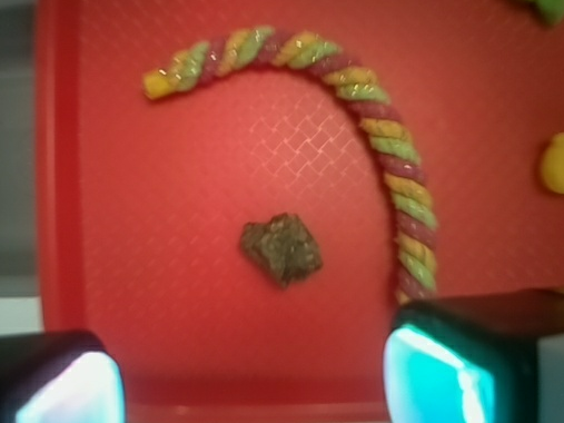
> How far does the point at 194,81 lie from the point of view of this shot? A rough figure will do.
That's 17 centimetres.
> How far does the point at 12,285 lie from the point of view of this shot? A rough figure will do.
That's 18 centimetres.
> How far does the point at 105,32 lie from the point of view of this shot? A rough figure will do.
That's 17 centimetres.
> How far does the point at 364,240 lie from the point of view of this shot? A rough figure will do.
That's 18 centimetres.
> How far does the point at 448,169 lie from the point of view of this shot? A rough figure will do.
That's 18 centimetres.
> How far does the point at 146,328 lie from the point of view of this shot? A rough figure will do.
That's 18 centimetres.
